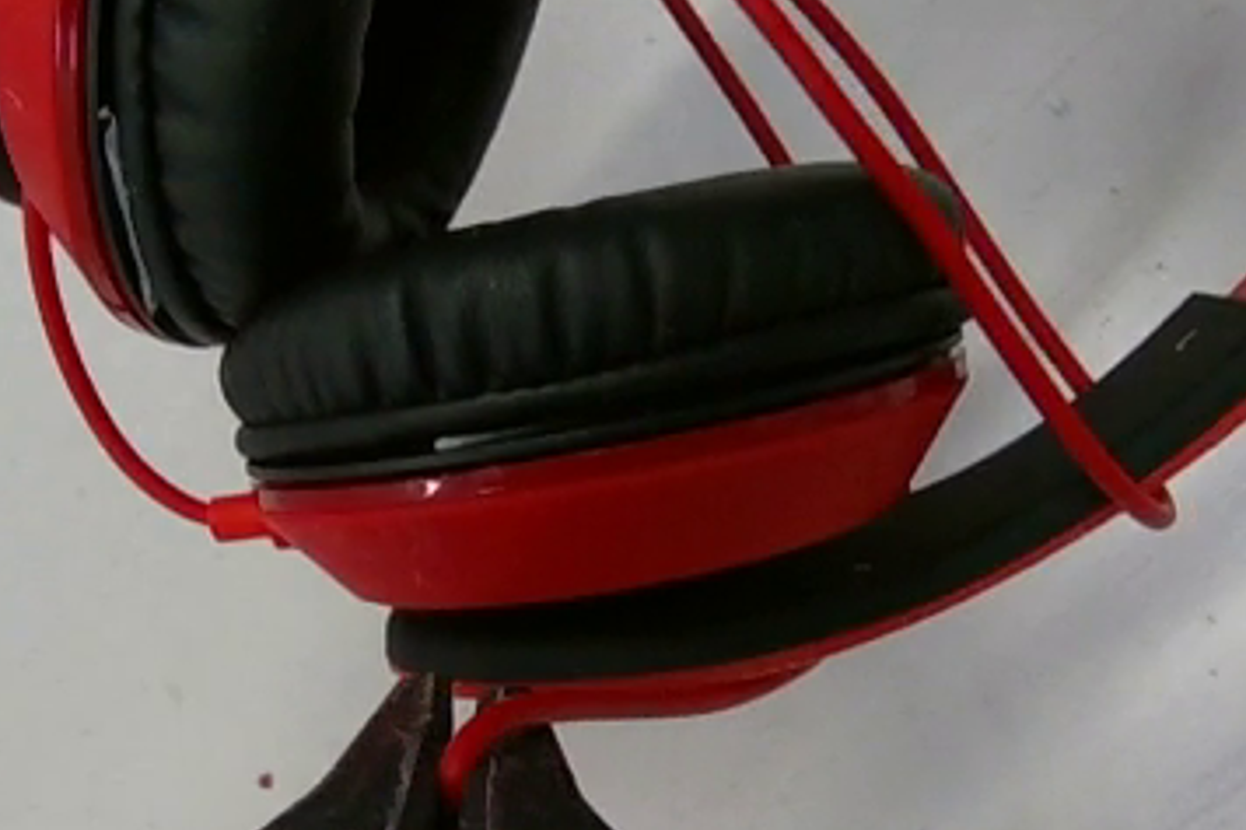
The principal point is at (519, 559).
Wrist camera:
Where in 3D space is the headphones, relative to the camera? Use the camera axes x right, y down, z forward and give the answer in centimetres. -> (0.8, -1.1, 12.1)
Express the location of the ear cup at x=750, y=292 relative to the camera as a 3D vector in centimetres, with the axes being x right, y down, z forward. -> (2.0, -2.3, 11.8)
